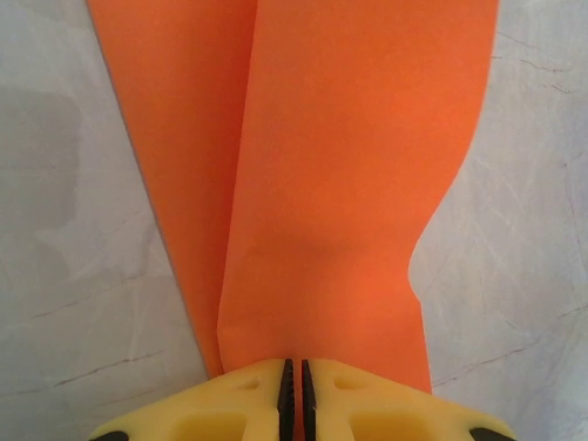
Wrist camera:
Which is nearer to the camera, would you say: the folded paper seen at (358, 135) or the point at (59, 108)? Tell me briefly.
Should be the point at (59, 108).
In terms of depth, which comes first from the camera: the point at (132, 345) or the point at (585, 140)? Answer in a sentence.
The point at (132, 345) is closer.
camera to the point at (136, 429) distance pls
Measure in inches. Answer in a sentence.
I'd estimate 2.5 inches.
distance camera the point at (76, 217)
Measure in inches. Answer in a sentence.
The camera is 2.8 inches from the point at (76, 217).
